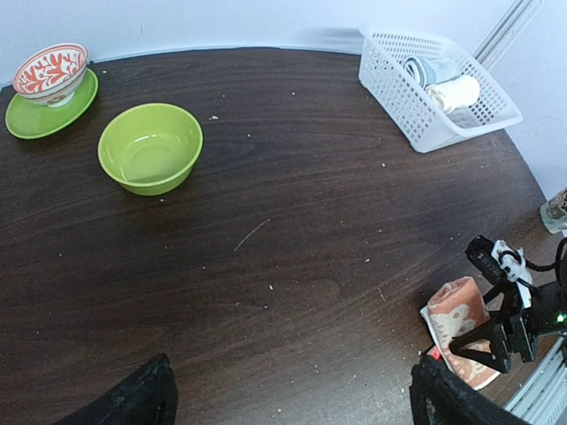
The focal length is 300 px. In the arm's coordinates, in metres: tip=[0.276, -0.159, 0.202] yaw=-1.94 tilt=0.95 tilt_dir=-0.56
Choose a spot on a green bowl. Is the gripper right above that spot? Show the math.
Green bowl: at (151, 146)
Spot straight below the gripper: (240, 371)
Gap right in the picture ≈ -0.129 m
Gap up in the picture ≈ 0.232 m
Picture right, in the arm's axes = (cos(yaw), sin(yaw)) = (cos(-1.94), sin(-1.94)) = (-0.361, -0.933)
Picture up, in the arm's axes = (-sin(yaw), cos(yaw)) = (0.933, -0.361)
Move = gap right · picture right + gap up · picture up = -0.129 · (-0.361, -0.933) + 0.232 · (0.933, -0.361) = (0.263, 0.037) m
New position = tip + move = (0.276, -0.159) + (0.263, 0.037) = (0.539, -0.122) m
Distance to move = √(0.263² + 0.037²) = 0.266 m
Lined up (within 0.02 m)? 0.266 ≥ 0.02, so no
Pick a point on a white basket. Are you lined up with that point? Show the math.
White basket: at (430, 128)
Spot straight below the gripper: (240, 371)
Gap right in the picture ≈ 0.244 m
Gap up in the picture ≈ 0.317 m
Picture right, in the arm's axes = (cos(yaw), sin(yaw)) = (cos(-1.94), sin(-1.94)) = (-0.361, -0.933)
Picture up, in the arm's axes = (-sin(yaw), cos(yaw)) = (0.933, -0.361)
Move = gap right · picture right + gap up · picture up = 0.244 · (-0.361, -0.933) + 0.317 · (0.933, -0.361) = (0.208, -0.342) m
New position = tip + move = (0.276, -0.159) + (0.208, -0.342) = (0.484, -0.501) m
Distance to move = √(0.208² + (-0.342)²) = 0.400 m
Lined up (within 0.02 m)? 0.400 ≥ 0.02, so no
